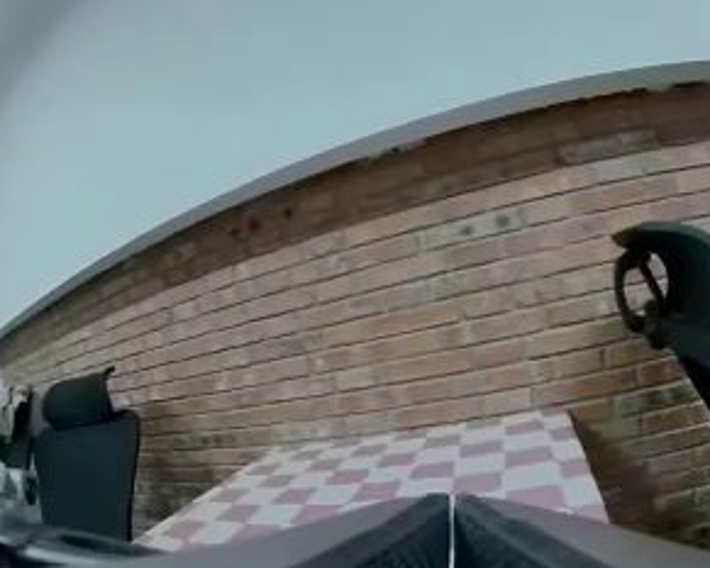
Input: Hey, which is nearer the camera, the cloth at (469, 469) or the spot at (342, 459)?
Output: the cloth at (469, 469)
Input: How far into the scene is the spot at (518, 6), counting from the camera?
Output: around 63.3 centimeters
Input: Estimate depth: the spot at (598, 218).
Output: around 68.2 centimeters
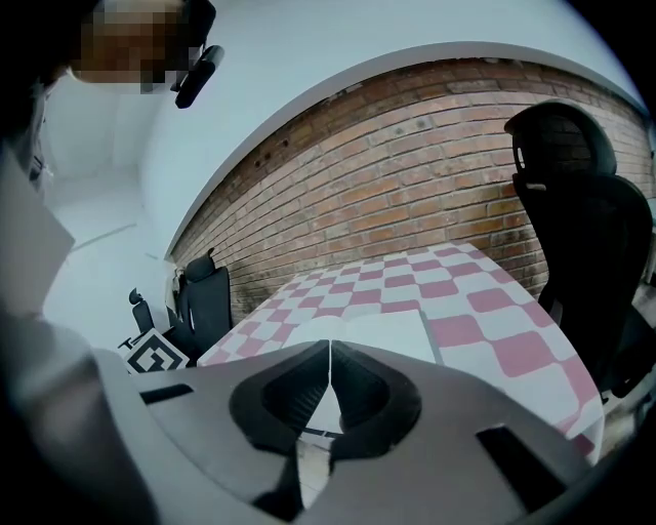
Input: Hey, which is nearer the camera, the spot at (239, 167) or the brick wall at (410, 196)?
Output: the brick wall at (410, 196)
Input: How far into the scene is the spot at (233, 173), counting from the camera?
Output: around 75.3 centimeters
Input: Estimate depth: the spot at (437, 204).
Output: around 47.3 centimeters
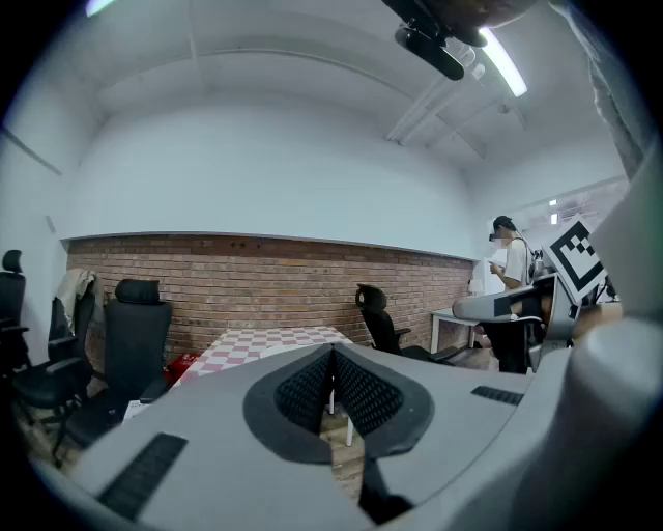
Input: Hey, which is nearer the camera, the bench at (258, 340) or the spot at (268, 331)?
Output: the bench at (258, 340)
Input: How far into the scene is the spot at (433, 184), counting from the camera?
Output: around 168.7 centimeters
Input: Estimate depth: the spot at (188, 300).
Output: around 90.2 centimeters
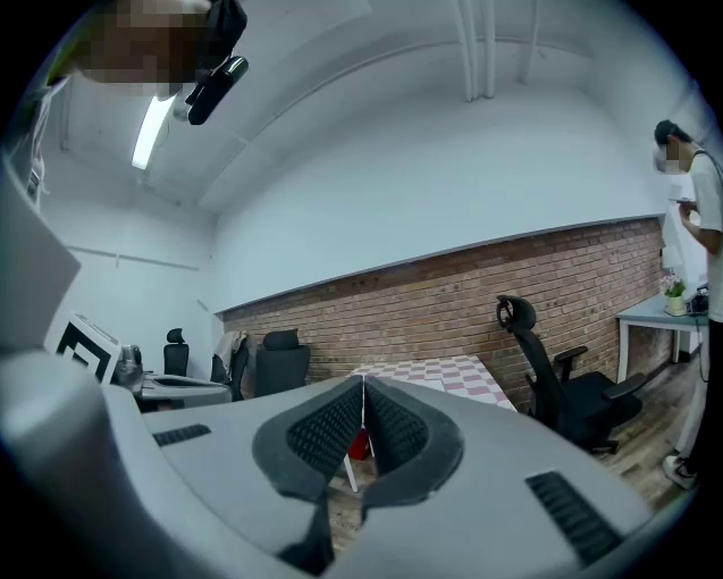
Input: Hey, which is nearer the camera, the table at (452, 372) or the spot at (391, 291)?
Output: the table at (452, 372)
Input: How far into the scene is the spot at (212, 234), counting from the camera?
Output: around 232.3 centimeters
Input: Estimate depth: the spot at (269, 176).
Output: around 177.8 centimeters
